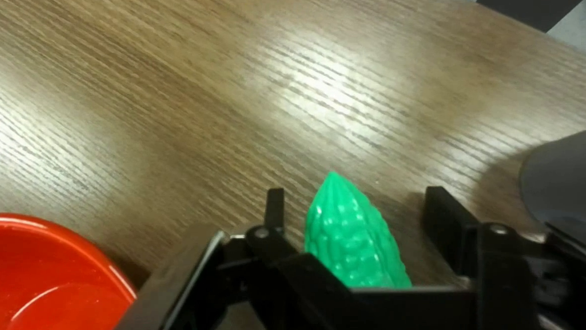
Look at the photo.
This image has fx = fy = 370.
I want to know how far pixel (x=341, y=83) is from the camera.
191 millimetres

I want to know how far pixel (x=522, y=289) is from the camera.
87 millimetres

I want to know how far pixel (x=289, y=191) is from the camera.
186 millimetres

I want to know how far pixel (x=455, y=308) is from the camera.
89 millimetres

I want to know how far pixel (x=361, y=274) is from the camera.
145 millimetres

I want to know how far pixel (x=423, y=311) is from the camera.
88 millimetres

